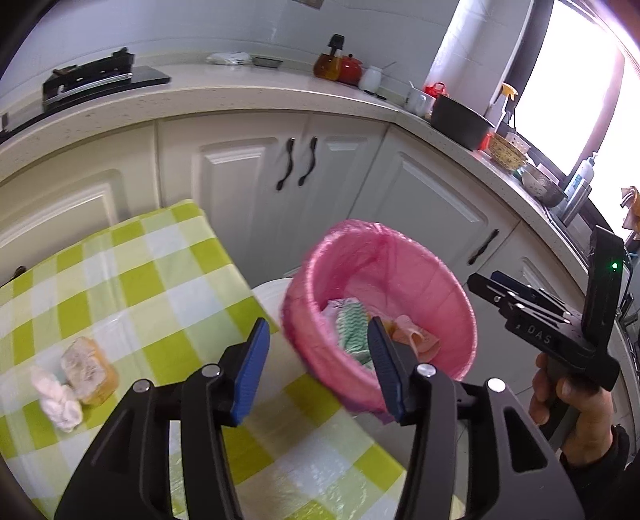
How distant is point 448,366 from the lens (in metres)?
0.265

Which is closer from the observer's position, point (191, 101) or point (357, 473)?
point (357, 473)

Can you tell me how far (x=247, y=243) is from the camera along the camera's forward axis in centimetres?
60.0

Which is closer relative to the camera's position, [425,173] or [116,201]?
[116,201]

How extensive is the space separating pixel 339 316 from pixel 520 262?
1.655 ft

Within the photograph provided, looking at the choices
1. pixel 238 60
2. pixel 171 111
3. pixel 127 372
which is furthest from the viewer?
pixel 238 60

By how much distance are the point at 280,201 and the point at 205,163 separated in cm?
23.7

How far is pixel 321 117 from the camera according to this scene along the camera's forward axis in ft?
1.474

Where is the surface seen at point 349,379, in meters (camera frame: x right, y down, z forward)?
(0.027, 0.104, 0.205)

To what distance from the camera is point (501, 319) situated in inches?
21.58

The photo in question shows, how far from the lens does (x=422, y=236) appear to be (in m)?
0.673

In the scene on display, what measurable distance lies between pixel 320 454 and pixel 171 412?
20.0cm

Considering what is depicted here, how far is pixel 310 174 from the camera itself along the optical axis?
572 millimetres

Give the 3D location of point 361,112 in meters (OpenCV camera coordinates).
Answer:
(0.095, -0.336, 0.471)

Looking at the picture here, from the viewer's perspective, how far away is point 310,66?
79.4cm

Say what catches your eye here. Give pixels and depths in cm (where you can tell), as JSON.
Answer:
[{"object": "yellowish sponge", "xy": [90, 369]}, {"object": "crumpled white tissue", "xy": [55, 396]}, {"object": "desk", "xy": [132, 280], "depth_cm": 25.0}]

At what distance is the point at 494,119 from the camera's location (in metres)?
0.730

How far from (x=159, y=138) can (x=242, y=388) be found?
0.361m
